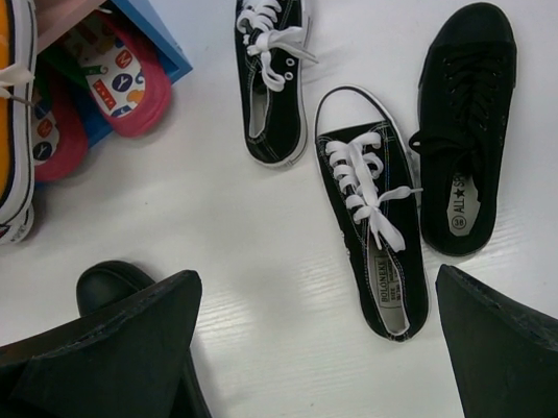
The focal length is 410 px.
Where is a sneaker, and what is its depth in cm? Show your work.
Location: (272, 16)
Edges: (239, 72), (300, 66)
Apparent size = sqrt((300 - 239)^2 + (72 - 66)^2) = 61 px
Real size: about 6.5 cm
Distance from the camera = focal length * real size / apparent size = 410 * 6.5 / 61 = 43.7 cm
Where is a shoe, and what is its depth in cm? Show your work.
Location: (467, 81)
Edges: (419, 122), (504, 134)
Apparent size = sqrt((504 - 419)^2 + (134 - 122)^2) = 86 px
Real size: about 7.9 cm
Distance from the camera = focal length * real size / apparent size = 410 * 7.9 / 86 = 37.7 cm
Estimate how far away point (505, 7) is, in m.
0.43
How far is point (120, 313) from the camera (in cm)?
10.0
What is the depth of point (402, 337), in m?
0.32
